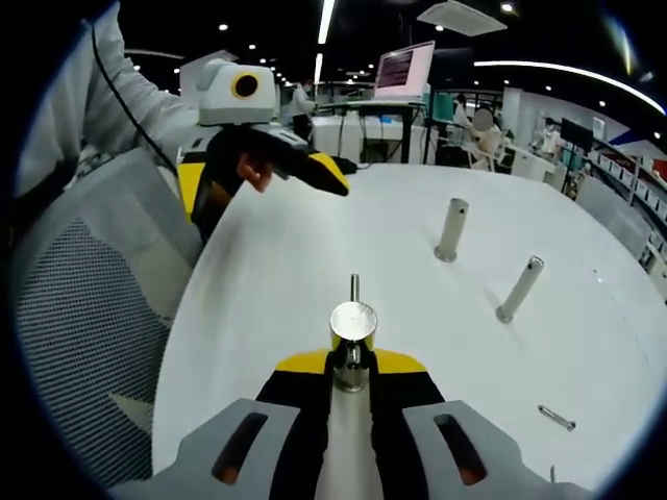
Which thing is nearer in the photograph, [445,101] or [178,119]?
[178,119]

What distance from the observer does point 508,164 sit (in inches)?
98.70

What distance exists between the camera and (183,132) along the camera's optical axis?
0.179m

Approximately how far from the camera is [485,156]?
1.699 meters

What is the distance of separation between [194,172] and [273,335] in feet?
0.414

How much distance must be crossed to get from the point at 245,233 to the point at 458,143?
95.82 inches

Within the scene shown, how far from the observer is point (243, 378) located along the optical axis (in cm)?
11.8

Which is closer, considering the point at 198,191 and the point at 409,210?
the point at 198,191

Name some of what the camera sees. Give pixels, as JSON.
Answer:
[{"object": "cotter pin", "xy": [355, 288]}]

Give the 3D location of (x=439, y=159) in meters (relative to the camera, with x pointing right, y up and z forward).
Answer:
(1.011, 1.000, 2.021)

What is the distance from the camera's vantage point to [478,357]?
12.7 cm

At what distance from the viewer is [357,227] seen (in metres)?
0.268

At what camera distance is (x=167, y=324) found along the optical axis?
0.167 m

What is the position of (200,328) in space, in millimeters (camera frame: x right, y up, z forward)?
(-115, -60, 145)

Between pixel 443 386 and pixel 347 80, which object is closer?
pixel 443 386

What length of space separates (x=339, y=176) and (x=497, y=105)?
20.839 ft

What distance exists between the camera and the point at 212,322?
0.498 feet

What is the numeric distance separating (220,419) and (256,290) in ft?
0.480
